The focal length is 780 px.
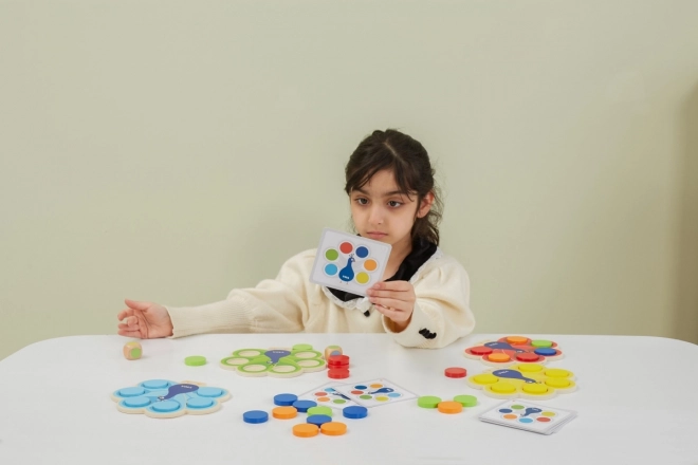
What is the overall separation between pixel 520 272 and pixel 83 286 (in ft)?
4.09

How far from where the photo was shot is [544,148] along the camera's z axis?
2.18 metres

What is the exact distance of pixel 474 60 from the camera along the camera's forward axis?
2.15m

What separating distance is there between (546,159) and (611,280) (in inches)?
15.8

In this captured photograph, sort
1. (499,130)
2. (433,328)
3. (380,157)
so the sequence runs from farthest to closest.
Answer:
(499,130)
(380,157)
(433,328)

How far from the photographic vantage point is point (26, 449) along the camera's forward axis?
0.98m

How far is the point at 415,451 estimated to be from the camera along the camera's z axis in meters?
0.97

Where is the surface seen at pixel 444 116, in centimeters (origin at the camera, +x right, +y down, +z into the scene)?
(27, -32, 217)

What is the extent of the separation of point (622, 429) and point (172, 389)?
66 cm

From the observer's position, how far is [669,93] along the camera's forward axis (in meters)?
2.16

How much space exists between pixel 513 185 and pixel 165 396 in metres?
1.31

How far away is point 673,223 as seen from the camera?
2201 mm

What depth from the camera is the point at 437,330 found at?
1.49m

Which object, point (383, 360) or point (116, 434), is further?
point (383, 360)

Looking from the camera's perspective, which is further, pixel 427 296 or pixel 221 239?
pixel 221 239

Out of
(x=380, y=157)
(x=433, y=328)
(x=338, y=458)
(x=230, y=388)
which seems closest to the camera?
(x=338, y=458)

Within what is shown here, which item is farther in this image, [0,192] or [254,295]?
[0,192]

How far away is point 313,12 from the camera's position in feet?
7.00

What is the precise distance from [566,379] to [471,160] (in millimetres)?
1031

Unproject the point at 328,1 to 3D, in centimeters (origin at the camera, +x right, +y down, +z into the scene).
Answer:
(-6, -63, 213)

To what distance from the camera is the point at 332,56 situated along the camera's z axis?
2150mm

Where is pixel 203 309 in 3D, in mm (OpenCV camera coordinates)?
(-305, 161, 1646)

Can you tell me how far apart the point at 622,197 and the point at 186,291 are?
1258 mm
